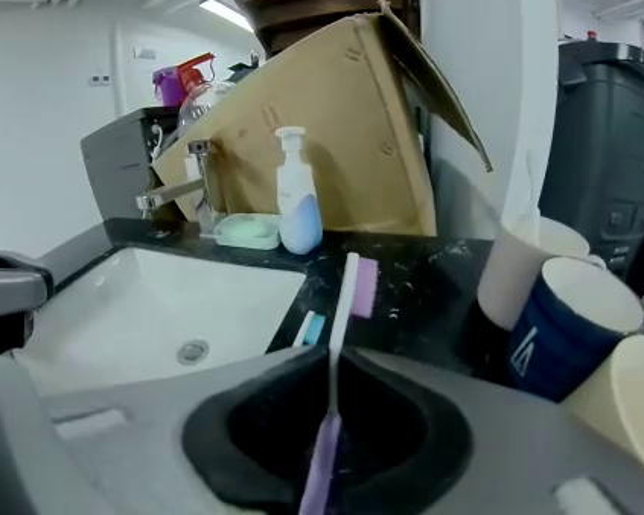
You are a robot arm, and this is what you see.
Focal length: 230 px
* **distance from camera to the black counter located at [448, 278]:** 10 inches
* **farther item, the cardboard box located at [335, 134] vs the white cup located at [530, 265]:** The cardboard box
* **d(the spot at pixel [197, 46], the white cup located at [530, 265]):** 146 inches
